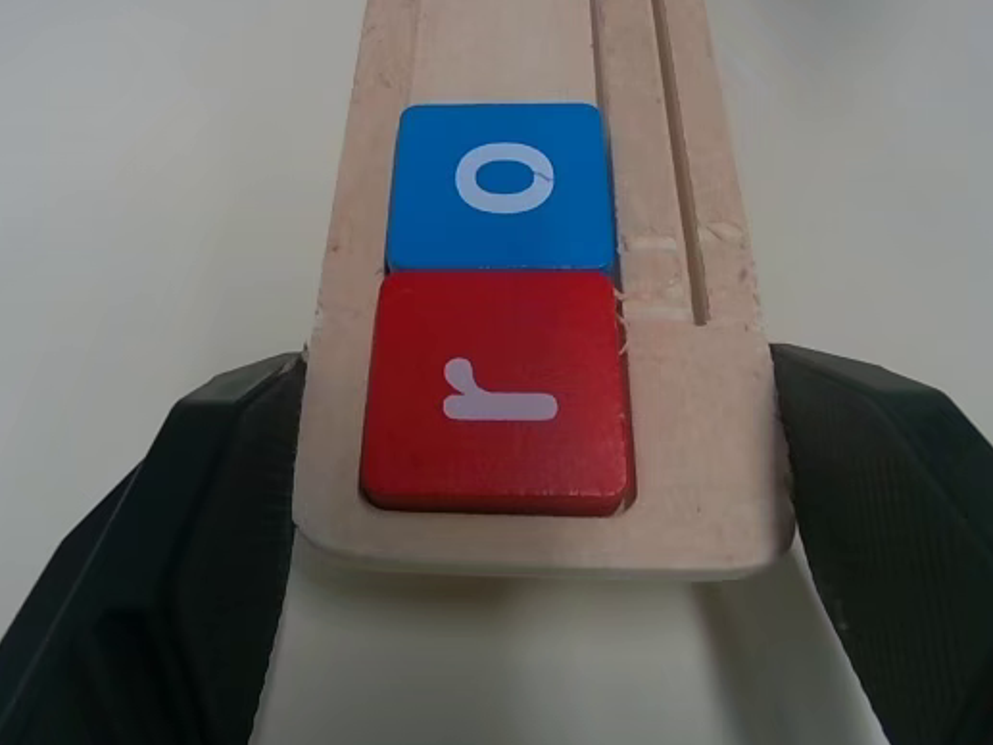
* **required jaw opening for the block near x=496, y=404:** 3 cm
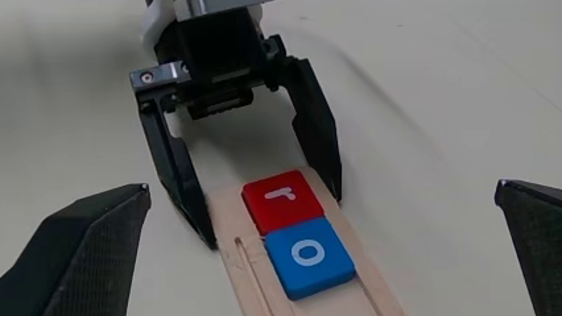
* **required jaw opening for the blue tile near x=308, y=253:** 3 cm
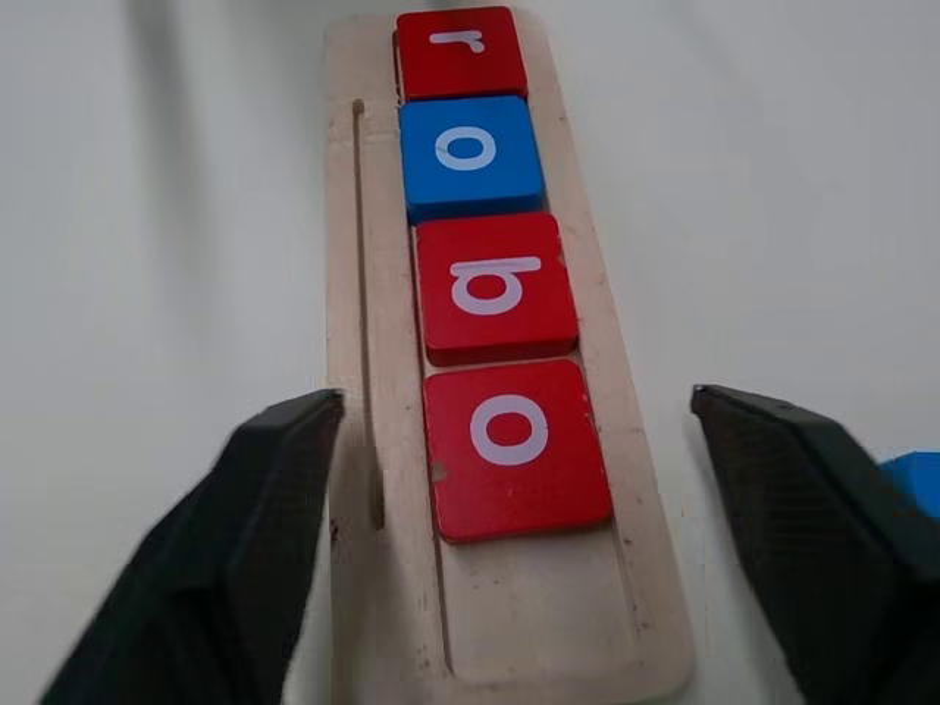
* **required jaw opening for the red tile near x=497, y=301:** 3 cm
